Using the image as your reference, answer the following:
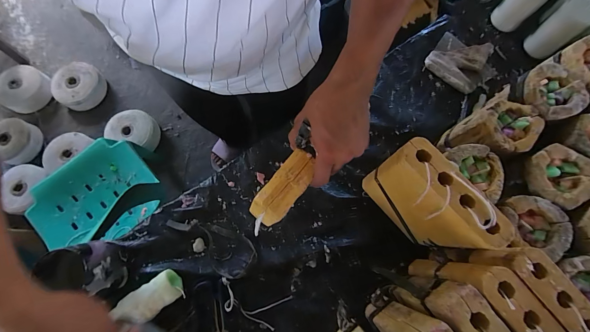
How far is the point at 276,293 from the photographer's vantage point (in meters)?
0.50

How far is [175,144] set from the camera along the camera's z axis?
128.7 cm

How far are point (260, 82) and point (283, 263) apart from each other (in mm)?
332

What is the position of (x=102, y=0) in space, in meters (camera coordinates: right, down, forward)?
(-0.185, -0.159, 0.272)

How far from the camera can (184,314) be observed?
473mm

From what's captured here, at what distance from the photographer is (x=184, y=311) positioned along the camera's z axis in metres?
0.47

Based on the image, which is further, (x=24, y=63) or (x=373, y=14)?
(x=24, y=63)

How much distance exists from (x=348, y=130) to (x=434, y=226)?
0.20 m

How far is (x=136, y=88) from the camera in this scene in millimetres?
1336

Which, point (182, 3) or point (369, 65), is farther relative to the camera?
point (369, 65)

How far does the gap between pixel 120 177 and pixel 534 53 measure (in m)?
1.12

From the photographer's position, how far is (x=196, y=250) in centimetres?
51.2

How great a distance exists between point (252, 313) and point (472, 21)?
29.79 inches

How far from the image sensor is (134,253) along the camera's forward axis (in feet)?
1.65

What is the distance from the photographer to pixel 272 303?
492 mm

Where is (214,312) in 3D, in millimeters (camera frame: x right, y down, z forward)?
(-137, 247, 482)

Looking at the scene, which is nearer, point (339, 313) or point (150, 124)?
point (339, 313)

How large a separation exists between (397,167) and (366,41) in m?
0.17

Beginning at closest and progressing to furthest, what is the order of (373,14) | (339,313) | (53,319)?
1. (53,319)
2. (373,14)
3. (339,313)

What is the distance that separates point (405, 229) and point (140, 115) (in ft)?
3.80

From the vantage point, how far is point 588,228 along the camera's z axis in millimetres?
398

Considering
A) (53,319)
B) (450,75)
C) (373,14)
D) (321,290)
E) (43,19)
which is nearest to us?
(53,319)

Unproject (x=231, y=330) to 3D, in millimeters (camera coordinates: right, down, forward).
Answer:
(-106, 276, 478)
